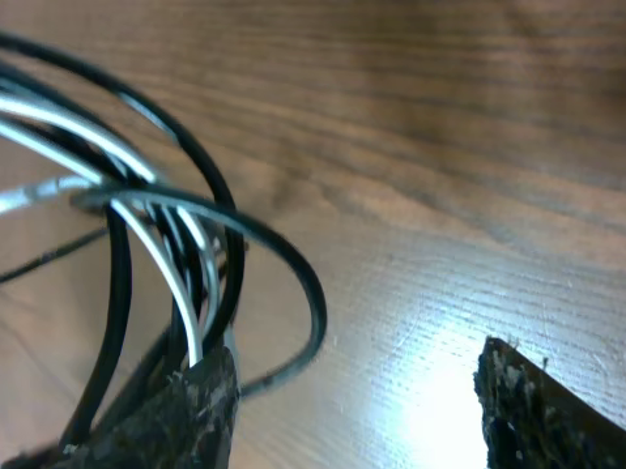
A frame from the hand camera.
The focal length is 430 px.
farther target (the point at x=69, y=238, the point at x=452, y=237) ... The point at x=69, y=238
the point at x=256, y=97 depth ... 26.3 cm
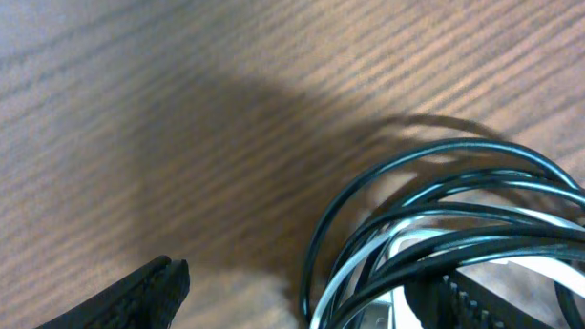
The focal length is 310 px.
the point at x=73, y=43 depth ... 14.9 cm
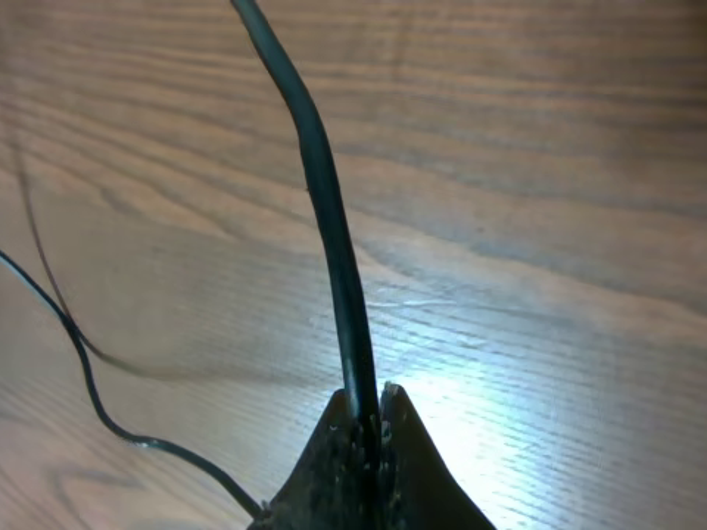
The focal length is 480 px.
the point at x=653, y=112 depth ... 16.0 cm
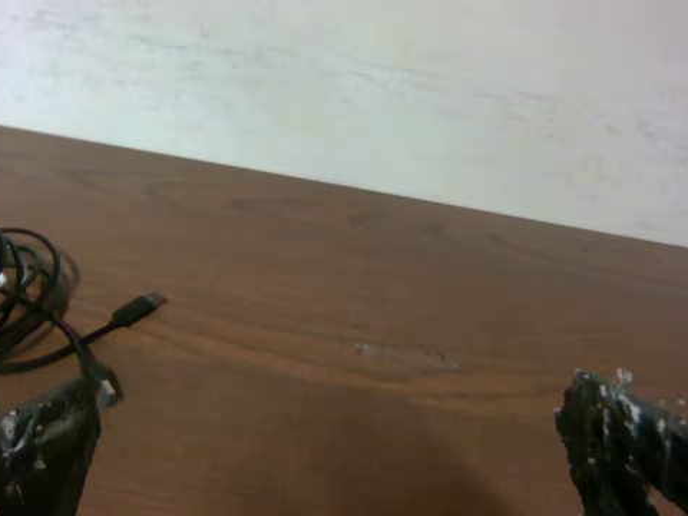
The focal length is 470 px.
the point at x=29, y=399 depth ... 27.1 cm
